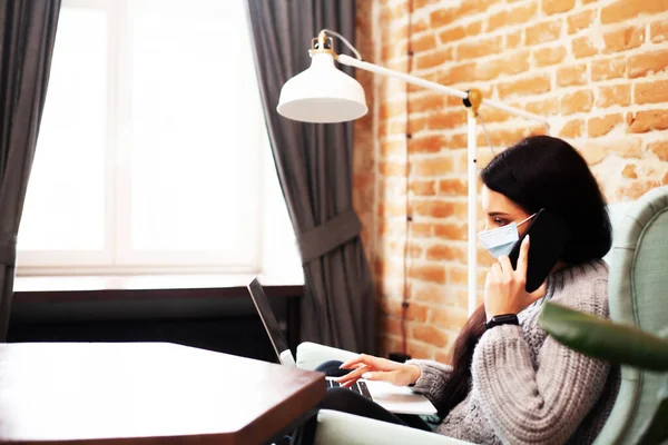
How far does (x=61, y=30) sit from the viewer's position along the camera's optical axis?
2.67 metres

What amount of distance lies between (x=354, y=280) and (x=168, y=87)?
1181mm

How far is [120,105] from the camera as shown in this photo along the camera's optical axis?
2.71 m

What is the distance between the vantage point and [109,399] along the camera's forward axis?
0.87 m

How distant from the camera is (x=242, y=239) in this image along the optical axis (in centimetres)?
291

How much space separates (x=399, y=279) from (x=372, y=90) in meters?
0.87

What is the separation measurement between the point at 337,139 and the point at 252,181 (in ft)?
1.49

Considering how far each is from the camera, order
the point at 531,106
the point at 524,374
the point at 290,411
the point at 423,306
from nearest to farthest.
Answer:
the point at 290,411 < the point at 524,374 < the point at 531,106 < the point at 423,306

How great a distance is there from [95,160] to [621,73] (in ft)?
6.67

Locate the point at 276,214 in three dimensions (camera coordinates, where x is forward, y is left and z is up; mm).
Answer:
(2883, 258, 38)

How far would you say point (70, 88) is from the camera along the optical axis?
2.68 meters

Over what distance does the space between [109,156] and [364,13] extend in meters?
1.30

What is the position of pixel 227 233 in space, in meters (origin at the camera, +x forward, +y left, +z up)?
(2.92, 0.48, -0.05)

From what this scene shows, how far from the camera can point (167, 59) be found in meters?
2.82

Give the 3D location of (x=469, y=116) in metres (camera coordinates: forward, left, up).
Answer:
(1.95, -0.41, 0.32)

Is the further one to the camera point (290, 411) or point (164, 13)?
point (164, 13)

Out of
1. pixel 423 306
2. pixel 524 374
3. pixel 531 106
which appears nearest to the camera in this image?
pixel 524 374

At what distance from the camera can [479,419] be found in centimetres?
128

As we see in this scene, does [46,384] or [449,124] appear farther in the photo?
[449,124]

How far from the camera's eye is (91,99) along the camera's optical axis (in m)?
2.70

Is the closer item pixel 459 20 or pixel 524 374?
pixel 524 374

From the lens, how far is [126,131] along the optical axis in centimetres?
272

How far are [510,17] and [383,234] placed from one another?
107 cm
